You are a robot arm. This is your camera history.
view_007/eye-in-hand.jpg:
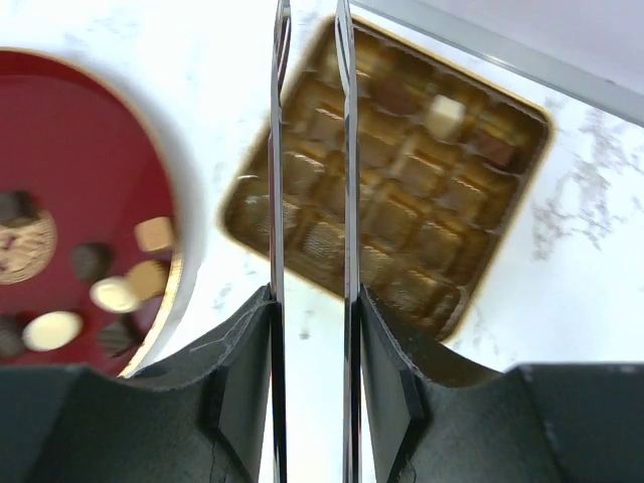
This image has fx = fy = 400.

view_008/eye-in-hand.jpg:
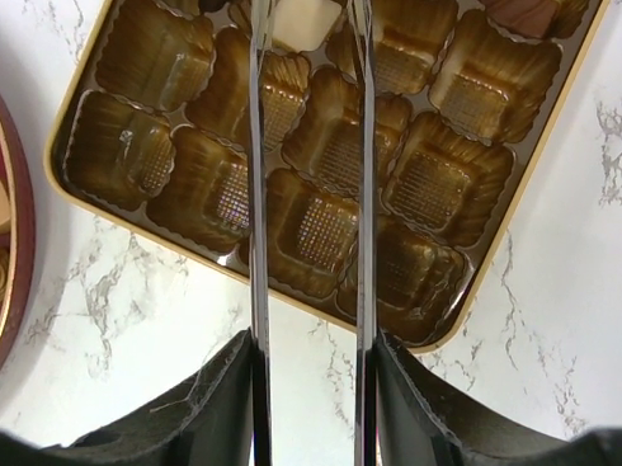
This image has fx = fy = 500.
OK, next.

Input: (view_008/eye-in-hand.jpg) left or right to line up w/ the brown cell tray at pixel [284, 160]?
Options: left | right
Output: left
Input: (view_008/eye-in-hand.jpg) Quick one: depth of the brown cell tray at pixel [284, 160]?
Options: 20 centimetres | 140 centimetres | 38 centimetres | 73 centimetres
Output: 20 centimetres
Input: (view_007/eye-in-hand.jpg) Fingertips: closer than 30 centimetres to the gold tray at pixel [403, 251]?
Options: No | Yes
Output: Yes
